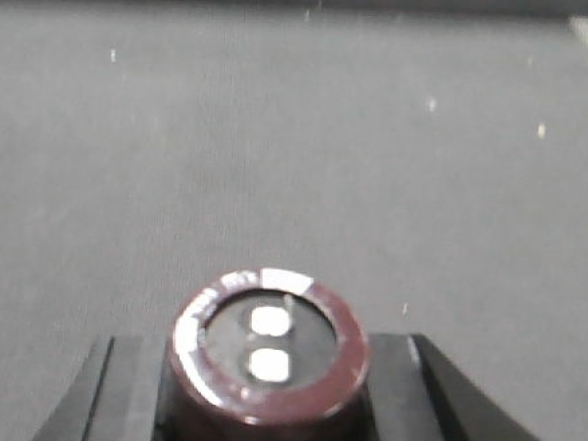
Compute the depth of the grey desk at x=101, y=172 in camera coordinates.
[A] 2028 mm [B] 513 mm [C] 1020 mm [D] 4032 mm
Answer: B
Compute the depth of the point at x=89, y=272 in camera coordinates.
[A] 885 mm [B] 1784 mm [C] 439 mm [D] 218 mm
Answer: C
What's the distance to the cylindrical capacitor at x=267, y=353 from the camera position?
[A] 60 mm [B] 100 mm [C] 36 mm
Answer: B
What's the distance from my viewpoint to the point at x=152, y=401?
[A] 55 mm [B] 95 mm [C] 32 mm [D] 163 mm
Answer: B
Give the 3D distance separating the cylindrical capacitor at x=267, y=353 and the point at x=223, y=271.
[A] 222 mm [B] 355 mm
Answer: B
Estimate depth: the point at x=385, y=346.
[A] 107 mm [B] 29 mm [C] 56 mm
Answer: A
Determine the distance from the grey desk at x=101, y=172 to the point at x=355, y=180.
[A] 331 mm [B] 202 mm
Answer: B
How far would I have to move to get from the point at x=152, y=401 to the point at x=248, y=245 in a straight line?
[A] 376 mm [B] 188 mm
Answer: A
